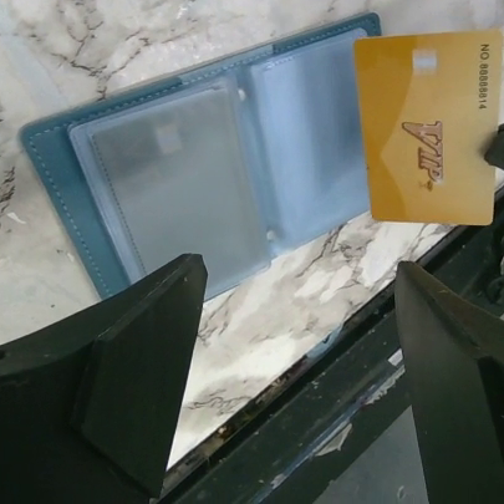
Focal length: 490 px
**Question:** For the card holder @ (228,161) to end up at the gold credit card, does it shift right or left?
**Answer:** right

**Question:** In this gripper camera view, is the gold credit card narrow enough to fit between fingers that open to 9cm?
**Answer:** yes

